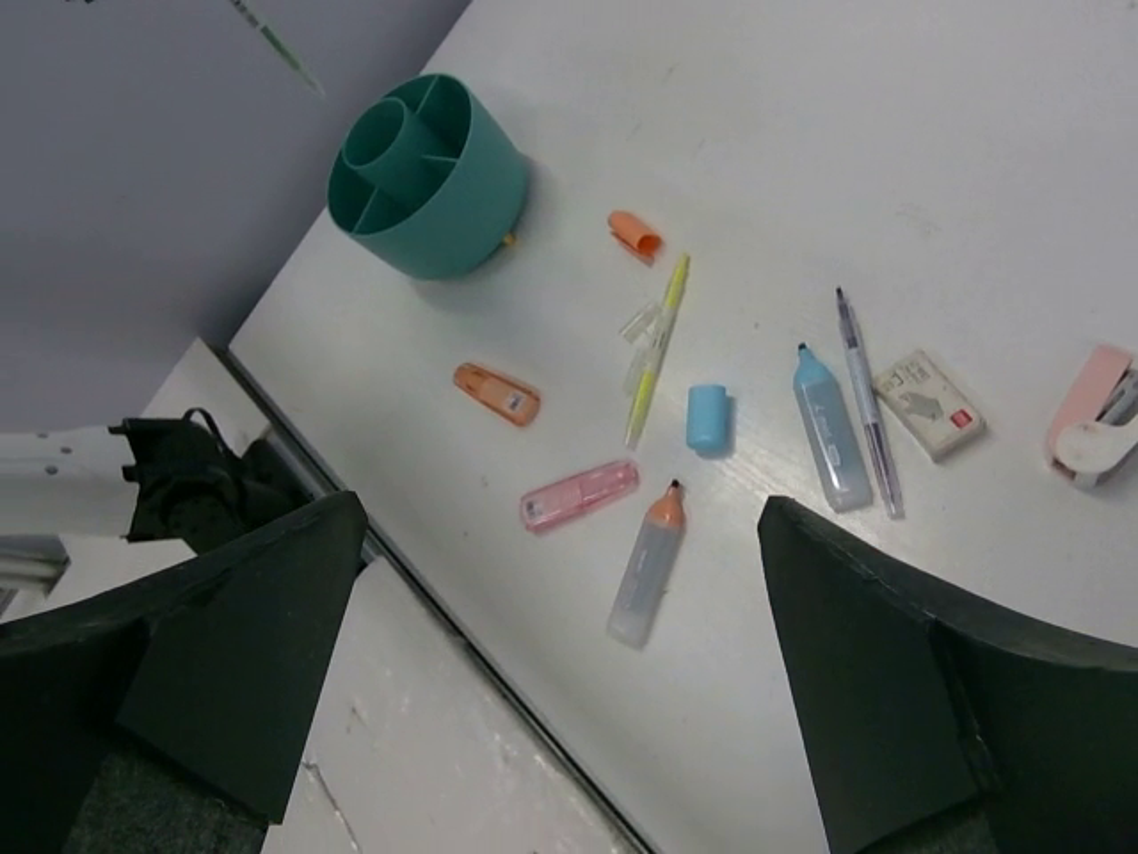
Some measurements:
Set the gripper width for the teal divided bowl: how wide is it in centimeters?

14.5

